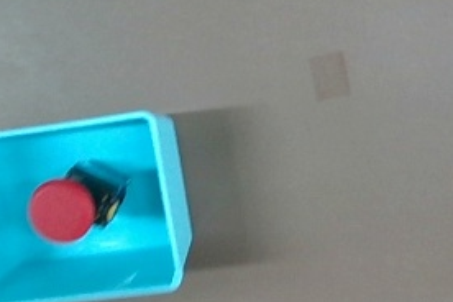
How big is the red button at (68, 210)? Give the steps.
True size ≈ 3.9 cm
Endpoints: (28, 210), (96, 210)
Apparent size = 96 − 28 = 68 px
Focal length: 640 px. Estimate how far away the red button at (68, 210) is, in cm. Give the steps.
Depth = focal length × true size / apparent size = 640 × 3.9 / 68 = 36.7 cm
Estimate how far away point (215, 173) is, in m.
0.44
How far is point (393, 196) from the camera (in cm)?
43.6
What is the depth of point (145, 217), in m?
0.45
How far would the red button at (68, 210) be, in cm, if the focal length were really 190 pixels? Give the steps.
Depth = focal length × true size / apparent size = 190 × 3.9 / 68 = 10.9 cm
